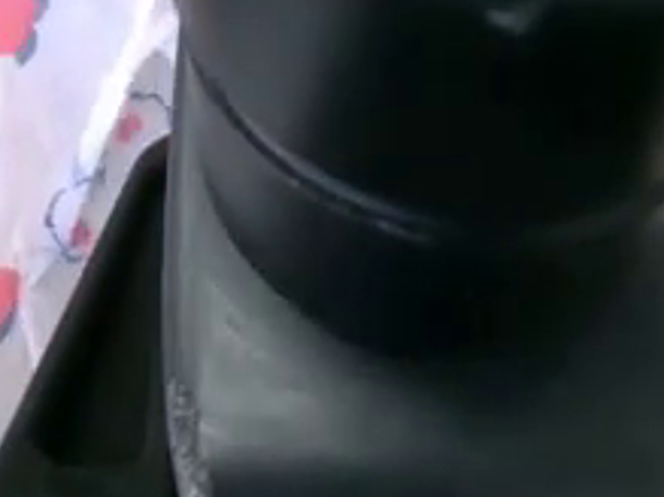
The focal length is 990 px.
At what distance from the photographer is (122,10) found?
0.329 meters

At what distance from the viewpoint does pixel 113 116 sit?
1.250 ft

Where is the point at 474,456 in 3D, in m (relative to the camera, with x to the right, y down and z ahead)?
(0.010, 0.014, 0.070)

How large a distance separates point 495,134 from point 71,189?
345 millimetres

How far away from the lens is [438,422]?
7.1 centimetres

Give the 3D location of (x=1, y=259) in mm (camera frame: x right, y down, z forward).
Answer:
(-121, 4, 358)

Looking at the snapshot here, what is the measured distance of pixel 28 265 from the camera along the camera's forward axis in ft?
1.196

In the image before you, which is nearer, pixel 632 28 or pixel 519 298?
pixel 632 28

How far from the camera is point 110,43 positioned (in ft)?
1.181

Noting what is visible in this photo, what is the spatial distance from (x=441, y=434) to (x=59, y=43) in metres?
0.323

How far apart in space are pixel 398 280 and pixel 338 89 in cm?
1.7

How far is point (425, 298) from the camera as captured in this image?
64mm

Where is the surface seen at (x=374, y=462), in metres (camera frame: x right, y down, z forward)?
(0.003, 0.015, 0.070)

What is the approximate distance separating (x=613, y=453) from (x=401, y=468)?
0.015 metres

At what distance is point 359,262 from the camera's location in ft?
0.204

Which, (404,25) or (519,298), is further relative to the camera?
(519,298)

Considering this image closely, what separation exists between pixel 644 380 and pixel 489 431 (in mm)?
12

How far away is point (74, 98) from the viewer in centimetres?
37.3

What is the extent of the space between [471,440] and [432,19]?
37mm

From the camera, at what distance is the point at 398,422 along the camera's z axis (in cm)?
7.0
